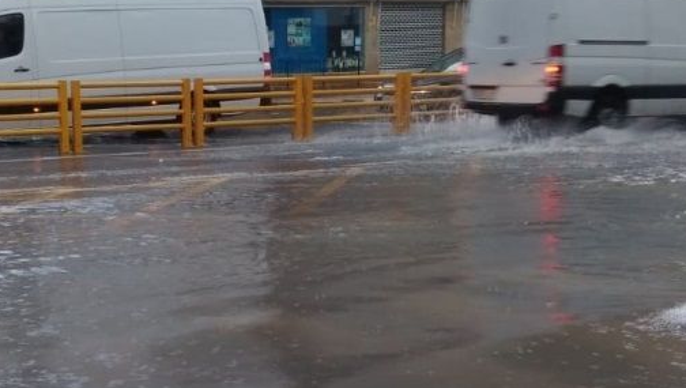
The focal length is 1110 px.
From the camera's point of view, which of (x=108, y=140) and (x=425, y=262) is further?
(x=108, y=140)

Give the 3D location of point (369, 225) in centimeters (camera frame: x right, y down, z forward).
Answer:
(21, 26, 918)

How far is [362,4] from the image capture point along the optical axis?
37247mm

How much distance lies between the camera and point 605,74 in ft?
51.7

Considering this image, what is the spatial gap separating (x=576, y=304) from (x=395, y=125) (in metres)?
12.9

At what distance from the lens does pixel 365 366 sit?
5192 mm

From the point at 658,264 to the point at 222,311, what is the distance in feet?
10.1

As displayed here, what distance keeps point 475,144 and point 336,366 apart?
36.4 feet

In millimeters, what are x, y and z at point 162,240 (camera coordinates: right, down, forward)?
(-1395, 359, 8490)

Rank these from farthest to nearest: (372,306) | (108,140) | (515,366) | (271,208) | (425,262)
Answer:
(108,140)
(271,208)
(425,262)
(372,306)
(515,366)

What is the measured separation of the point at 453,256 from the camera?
25.7 ft

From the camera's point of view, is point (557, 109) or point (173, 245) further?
point (557, 109)

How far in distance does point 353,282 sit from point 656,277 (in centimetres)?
189

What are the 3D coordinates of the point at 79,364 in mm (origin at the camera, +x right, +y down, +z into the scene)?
(-1258, 816, 5209)

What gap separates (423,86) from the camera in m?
20.5

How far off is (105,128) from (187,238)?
866 centimetres

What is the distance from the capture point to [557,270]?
7.40m

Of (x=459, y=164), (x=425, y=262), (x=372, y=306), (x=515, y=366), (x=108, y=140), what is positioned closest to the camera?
(x=515, y=366)

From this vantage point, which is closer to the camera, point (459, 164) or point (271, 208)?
point (271, 208)

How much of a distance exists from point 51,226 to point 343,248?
2.67 metres

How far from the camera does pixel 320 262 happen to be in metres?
7.65

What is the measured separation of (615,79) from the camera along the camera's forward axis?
52.0 ft

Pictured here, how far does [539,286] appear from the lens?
6.90 metres
